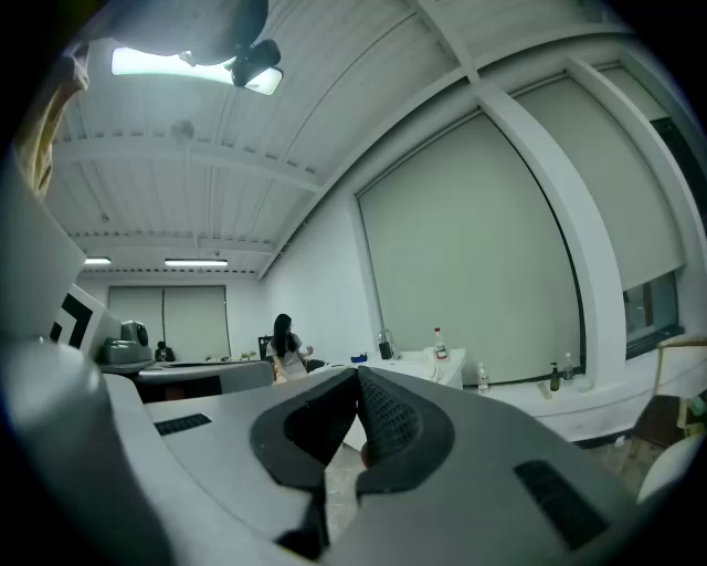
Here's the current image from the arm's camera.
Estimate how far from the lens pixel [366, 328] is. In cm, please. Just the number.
172
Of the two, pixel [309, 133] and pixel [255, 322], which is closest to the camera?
pixel [309, 133]
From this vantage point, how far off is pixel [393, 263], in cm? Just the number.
169
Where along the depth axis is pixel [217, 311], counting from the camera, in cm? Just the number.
418
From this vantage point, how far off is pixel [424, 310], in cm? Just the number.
143
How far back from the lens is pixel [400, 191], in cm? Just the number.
163
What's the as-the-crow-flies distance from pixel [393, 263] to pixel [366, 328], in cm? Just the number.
74
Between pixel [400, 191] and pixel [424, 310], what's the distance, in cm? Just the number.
125
